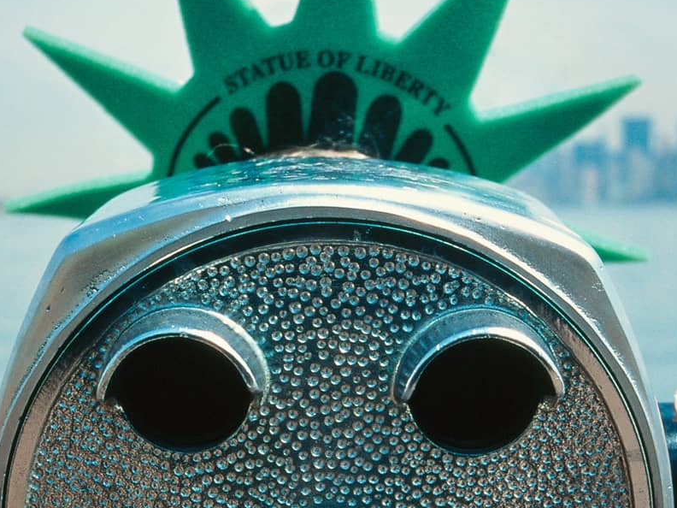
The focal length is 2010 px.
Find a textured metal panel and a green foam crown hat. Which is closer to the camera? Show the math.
Textured metal panel: pixel (312, 443), depth ≈ 102.7 cm
Green foam crown hat: pixel (322, 68), depth ≈ 157.7 cm
Compare the depths: 102.7 < 157.7
Answer: textured metal panel
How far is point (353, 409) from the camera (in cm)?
102.6
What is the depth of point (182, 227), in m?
1.016
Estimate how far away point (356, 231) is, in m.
1.014
